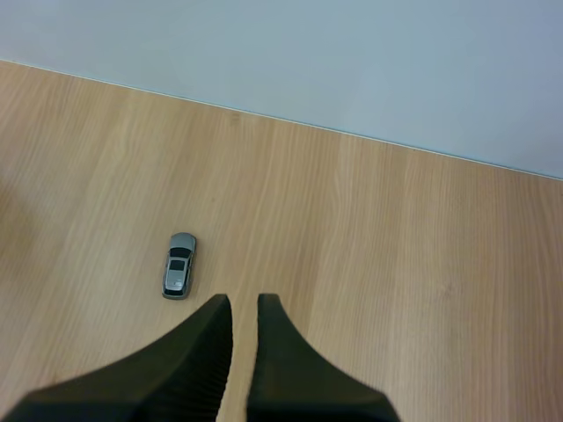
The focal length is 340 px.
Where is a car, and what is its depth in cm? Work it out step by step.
Position in the image: (177, 283)
Endpoints: (174, 299), (183, 233)
Apparent span = sqrt((183 - 174)**2 + (299 - 233)**2) = 67 px
True span ~ 6.7 cm
Depth = focal length * true span / apparent span = 340 * 6.7 / 67 = 34.0 cm
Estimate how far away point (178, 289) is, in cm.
33.0
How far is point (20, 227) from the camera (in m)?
0.358
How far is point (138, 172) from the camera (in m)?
0.387
